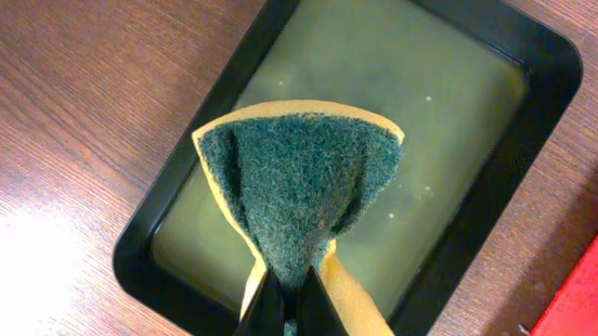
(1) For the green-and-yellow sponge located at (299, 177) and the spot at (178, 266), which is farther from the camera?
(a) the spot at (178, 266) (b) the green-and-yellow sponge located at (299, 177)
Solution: (a) the spot at (178, 266)
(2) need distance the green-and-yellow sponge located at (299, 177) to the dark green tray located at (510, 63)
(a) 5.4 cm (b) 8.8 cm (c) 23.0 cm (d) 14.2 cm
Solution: (c) 23.0 cm
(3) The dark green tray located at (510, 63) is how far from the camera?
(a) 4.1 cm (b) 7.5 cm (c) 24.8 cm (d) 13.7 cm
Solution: (c) 24.8 cm
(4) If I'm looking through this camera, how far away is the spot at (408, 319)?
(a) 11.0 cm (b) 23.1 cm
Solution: (b) 23.1 cm
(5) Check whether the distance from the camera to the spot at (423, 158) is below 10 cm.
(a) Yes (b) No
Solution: (b) No
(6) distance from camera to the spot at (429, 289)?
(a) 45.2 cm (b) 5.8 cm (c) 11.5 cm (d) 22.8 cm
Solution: (d) 22.8 cm
